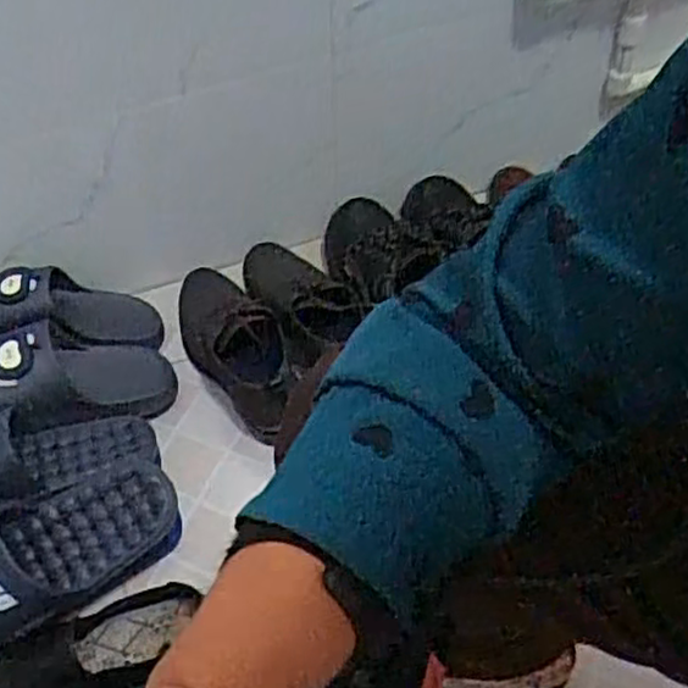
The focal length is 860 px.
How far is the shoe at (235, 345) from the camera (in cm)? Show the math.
Edge pixels: (183, 279), (285, 404)
Physical size parallel to the image plane: about 19.3 cm
Size in the image = sqrt((285 - 183)^2 + (404 - 279)^2) = 161 px
Distance = focal length * physical size / size in the image = 860 * 19.3 / 161 = 103.1 cm
